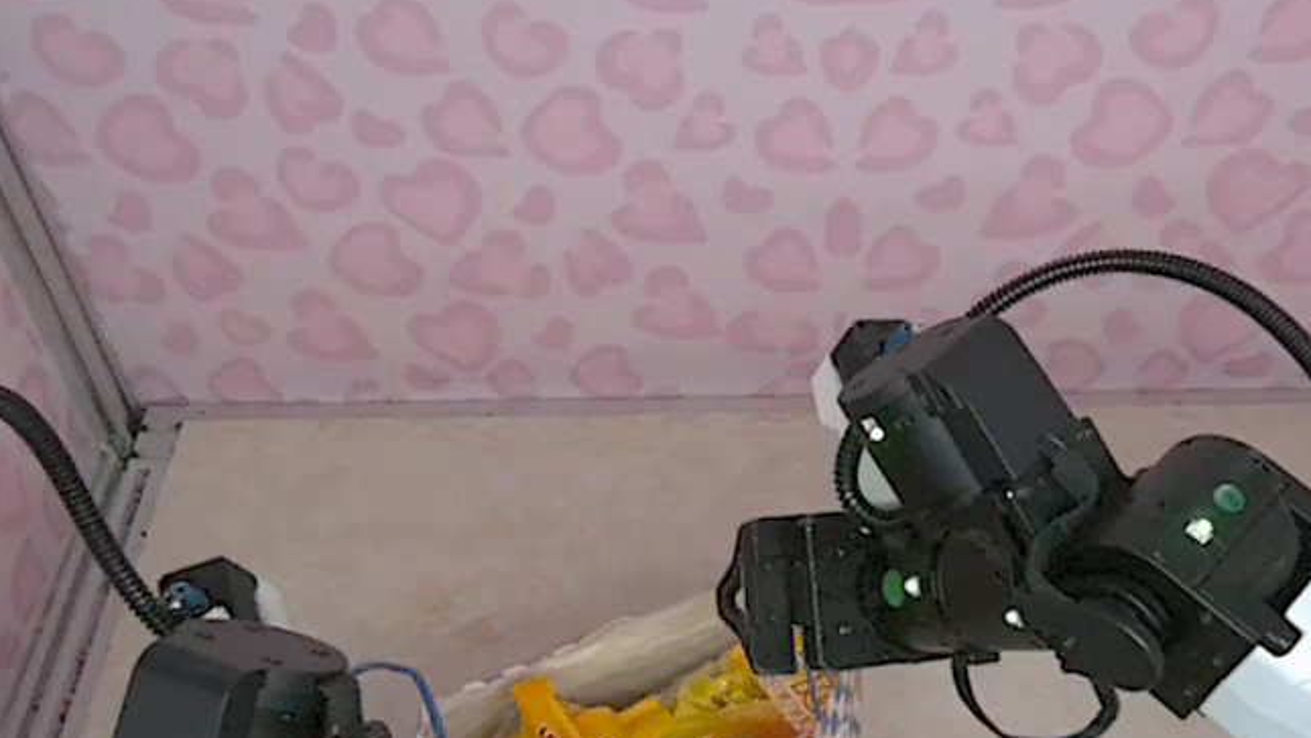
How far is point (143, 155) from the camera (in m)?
1.075
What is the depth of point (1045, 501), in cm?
52.5
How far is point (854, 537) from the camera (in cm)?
63.4
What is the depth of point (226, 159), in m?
1.079
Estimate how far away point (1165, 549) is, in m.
0.481
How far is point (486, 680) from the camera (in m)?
0.746
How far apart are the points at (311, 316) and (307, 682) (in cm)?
76.4
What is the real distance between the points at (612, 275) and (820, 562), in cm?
59.5
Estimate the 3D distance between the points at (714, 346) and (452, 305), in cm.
20.8
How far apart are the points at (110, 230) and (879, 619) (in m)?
0.766
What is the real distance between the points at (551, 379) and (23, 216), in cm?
40.0
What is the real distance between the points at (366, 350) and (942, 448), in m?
0.792
